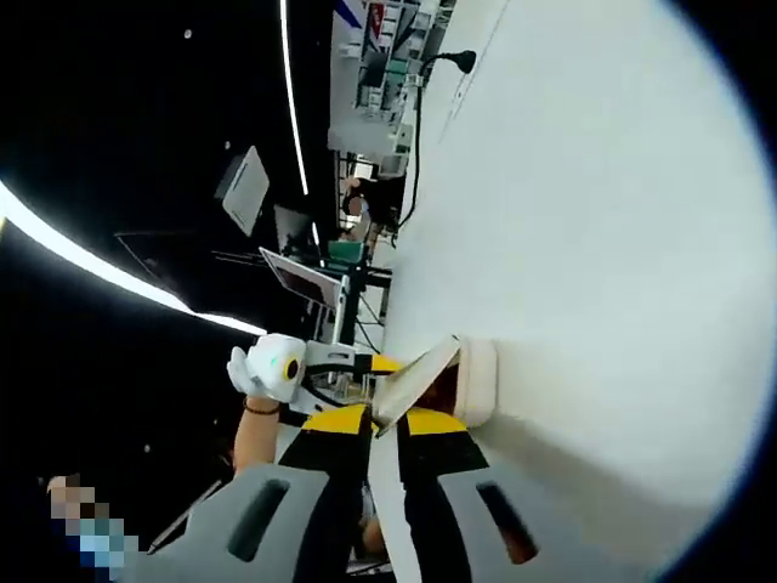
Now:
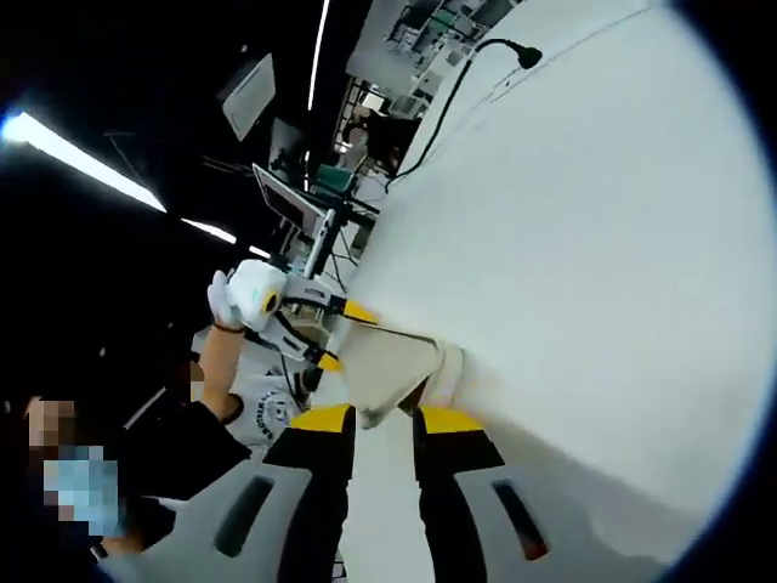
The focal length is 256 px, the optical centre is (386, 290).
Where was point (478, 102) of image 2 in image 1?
[445, 126]
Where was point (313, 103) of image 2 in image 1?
[308, 186]
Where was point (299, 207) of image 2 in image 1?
[314, 281]
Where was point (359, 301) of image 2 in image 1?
[390, 357]
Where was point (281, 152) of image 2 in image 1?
[288, 238]
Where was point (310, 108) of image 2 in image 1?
[306, 192]
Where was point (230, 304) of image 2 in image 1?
[250, 376]
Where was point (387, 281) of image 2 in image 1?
[412, 325]
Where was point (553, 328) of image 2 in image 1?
[578, 277]
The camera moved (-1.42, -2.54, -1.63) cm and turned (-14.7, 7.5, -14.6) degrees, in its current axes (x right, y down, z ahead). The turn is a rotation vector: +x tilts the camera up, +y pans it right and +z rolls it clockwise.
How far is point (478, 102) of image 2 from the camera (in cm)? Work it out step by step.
Match in image 1: (445, 126)
Lens distortion: too large to triangulate
Estimated depth ≈ 30.0 cm
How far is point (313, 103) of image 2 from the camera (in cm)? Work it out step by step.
Match in image 1: (308, 186)
Lens distortion: too large to triangulate
Estimated depth ≈ 422.7 cm
